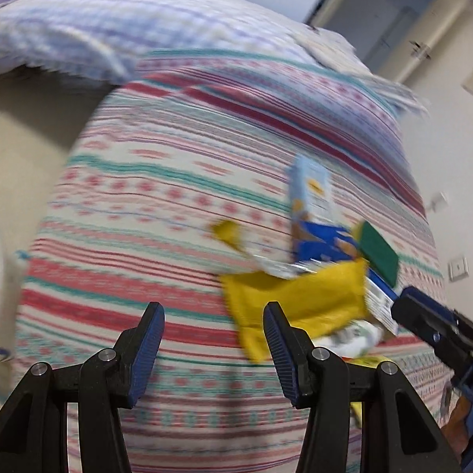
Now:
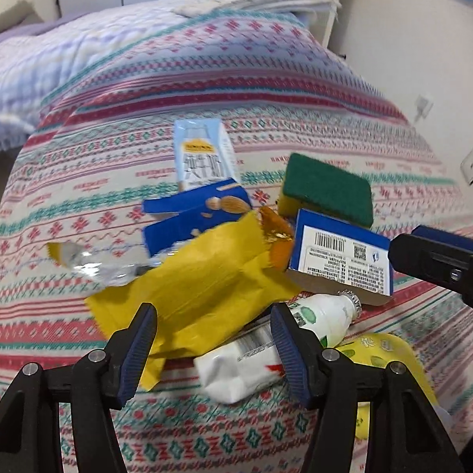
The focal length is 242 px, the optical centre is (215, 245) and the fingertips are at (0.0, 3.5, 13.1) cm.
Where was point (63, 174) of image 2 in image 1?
[179, 141]
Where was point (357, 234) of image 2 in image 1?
[386, 290]
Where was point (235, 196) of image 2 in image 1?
[351, 244]
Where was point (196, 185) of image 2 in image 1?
[319, 221]
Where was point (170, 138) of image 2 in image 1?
[281, 162]
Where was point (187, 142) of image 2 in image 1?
[309, 179]
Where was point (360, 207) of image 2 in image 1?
[391, 273]
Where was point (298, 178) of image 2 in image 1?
[366, 241]
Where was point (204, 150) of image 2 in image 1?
[319, 192]
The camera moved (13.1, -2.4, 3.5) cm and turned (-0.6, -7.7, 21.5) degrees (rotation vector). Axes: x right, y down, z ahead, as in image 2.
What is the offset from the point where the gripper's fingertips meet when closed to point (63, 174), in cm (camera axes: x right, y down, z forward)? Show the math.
In image 1: (179, 141)
Lens distortion: too large to triangulate
Depth ≈ 23.3 cm
Right of the camera ≈ -17.8 cm
Down from the camera ≈ -8.3 cm
Offset = (right, down, depth) - fingertips = (-17.8, -8.3, 23.3) - (0.0, 3.5, 13.1) = (-17.8, -11.8, 10.2) cm
Would closing now pinch that exact spot? no
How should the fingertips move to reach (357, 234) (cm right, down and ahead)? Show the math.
In image 1: (386, 290)
Lens distortion: too large to triangulate
Depth ≈ 17.3 cm
Right of the camera ≈ 11.5 cm
Down from the camera ≈ -0.9 cm
Offset = (right, down, depth) - fingertips = (11.5, -0.9, 17.3) - (0.0, 3.5, 13.1) = (11.5, -4.4, 4.2) cm
Would closing now pinch that exact spot? no
